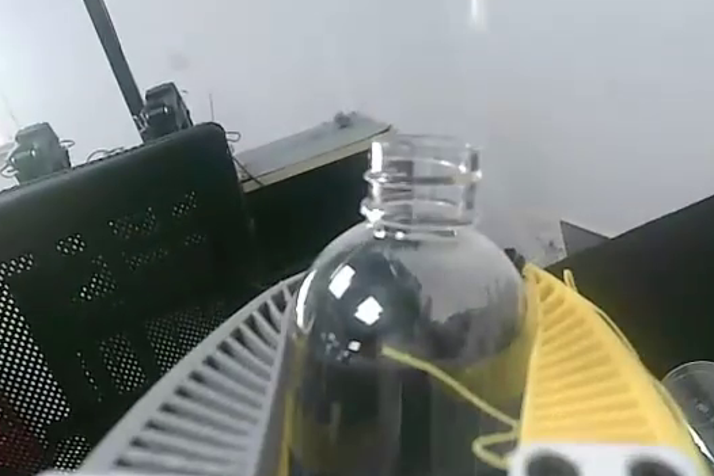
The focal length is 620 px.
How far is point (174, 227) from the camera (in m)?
0.380
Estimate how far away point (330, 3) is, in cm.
145.1
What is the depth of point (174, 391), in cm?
8.8
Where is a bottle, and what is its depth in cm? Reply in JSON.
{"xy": [411, 331], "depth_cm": 9.7}
